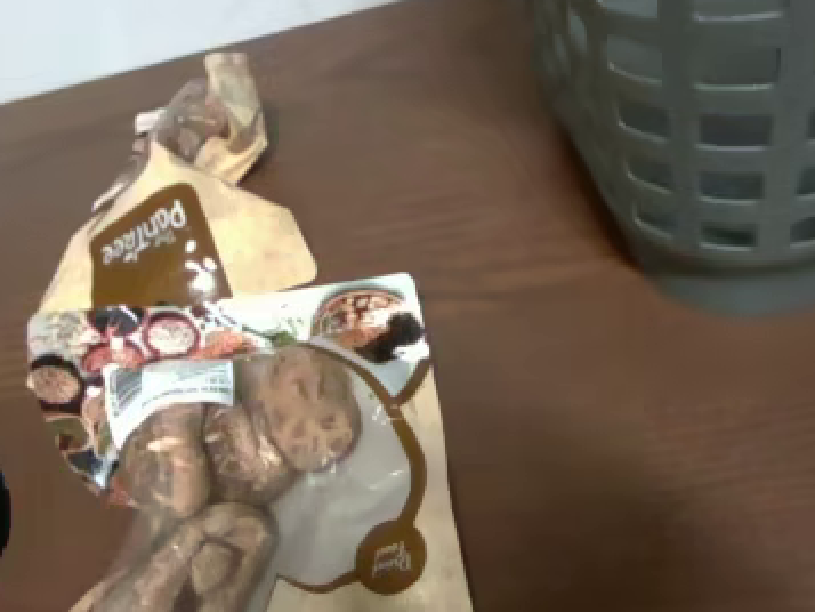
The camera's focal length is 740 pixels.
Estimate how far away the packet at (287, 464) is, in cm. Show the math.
Physical size ≈ 12.7 cm
Endpoints: (88, 479), (443, 453)
Apparent size = √((443 - 88)² + (479 - 453)²) = 356 px
Depth = focal length · physical size / apparent size = 740 · 12.7 / 356 = 26.4 cm
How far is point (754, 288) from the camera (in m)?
0.279
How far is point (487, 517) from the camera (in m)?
0.254
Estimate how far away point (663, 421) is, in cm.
26.4
